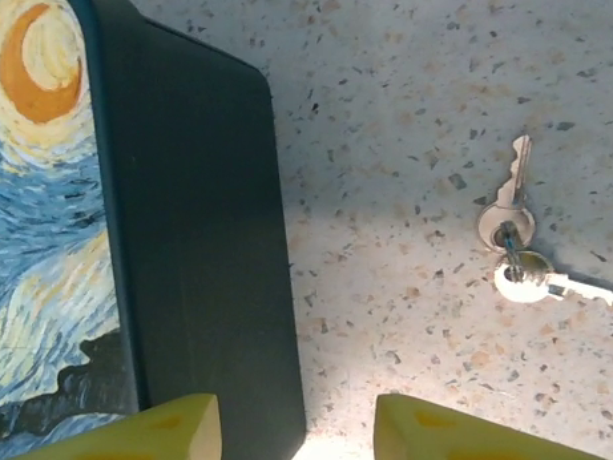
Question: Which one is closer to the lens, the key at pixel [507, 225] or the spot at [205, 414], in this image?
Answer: spot at [205, 414]

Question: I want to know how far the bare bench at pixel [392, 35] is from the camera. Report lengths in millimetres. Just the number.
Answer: 140

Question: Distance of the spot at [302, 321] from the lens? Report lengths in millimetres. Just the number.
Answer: 157

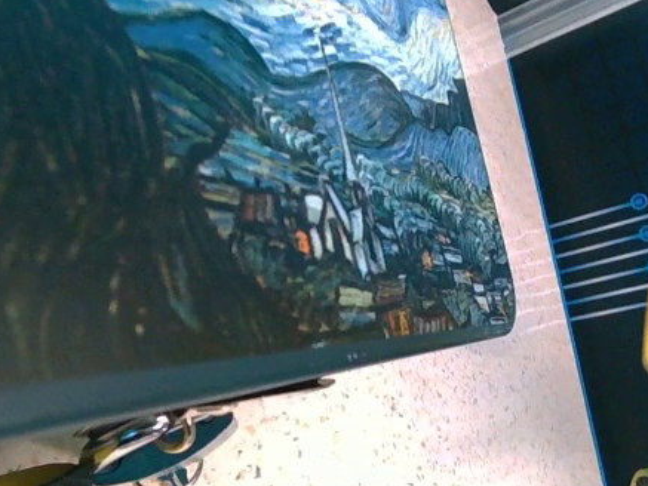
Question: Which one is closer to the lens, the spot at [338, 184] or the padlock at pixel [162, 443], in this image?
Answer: spot at [338, 184]

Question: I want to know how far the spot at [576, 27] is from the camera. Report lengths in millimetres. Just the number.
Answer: 689

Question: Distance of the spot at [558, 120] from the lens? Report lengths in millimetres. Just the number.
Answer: 693

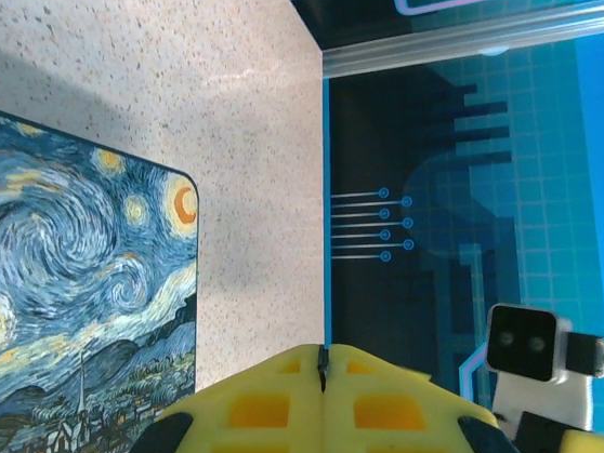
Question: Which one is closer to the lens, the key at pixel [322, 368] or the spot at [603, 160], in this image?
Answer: key at pixel [322, 368]

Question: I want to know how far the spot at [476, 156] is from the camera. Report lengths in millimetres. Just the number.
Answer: 688

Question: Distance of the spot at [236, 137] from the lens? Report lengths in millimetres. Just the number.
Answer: 436

